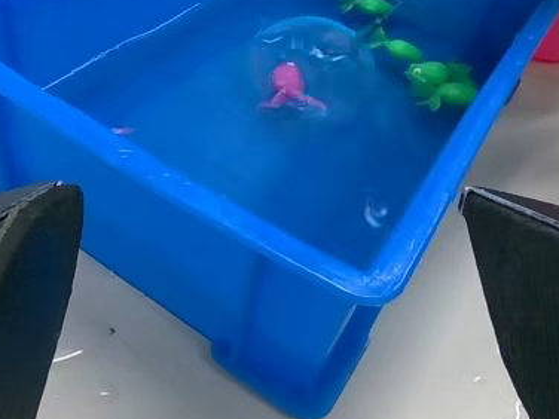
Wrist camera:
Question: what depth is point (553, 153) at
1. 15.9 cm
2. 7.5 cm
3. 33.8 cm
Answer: 3.

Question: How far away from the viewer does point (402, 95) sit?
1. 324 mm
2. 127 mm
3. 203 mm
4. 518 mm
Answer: 1.

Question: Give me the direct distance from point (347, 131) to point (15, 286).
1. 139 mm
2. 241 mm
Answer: 2.

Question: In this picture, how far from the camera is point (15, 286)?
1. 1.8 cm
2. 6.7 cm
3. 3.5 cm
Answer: 2.

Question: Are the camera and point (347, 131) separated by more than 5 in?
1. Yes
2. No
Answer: 1.

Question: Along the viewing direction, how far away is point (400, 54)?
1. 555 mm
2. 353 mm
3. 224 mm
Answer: 2.

